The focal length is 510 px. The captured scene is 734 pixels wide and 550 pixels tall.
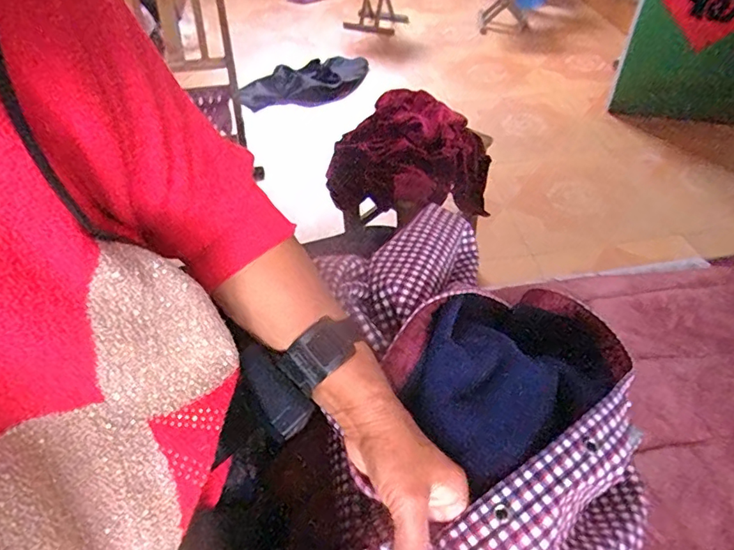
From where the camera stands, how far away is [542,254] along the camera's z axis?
156.4 centimetres

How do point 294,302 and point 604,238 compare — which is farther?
point 604,238

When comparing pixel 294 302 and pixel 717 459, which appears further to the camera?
pixel 717 459

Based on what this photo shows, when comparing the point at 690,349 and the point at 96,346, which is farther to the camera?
the point at 690,349

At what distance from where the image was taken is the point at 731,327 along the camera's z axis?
0.61m

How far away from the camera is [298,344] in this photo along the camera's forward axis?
1.221 ft

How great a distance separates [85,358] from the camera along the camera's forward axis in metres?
0.25

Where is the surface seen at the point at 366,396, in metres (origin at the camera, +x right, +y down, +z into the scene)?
(0.000, 0.087, 0.363)

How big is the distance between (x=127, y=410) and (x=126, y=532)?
2.47 inches

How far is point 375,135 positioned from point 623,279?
2.231ft

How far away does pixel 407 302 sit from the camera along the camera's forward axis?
1.525 feet

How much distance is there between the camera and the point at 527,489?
1.160ft

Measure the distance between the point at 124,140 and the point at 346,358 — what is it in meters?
0.20

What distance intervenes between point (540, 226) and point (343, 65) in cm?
145.4

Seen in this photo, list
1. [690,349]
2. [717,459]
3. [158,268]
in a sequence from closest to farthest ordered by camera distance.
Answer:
[158,268] < [717,459] < [690,349]

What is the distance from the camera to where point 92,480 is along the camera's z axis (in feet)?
0.85

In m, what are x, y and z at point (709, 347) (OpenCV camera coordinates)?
(0.404, 0.086, 0.600)

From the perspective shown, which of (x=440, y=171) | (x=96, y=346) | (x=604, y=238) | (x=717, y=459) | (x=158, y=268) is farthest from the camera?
(x=604, y=238)

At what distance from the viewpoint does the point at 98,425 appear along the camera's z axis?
0.872 ft

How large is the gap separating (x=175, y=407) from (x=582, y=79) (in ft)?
8.35

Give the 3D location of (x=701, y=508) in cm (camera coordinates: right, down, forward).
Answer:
(32.1, 22.4, 48.8)

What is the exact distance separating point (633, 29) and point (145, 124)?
2779mm

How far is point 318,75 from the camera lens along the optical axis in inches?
99.98
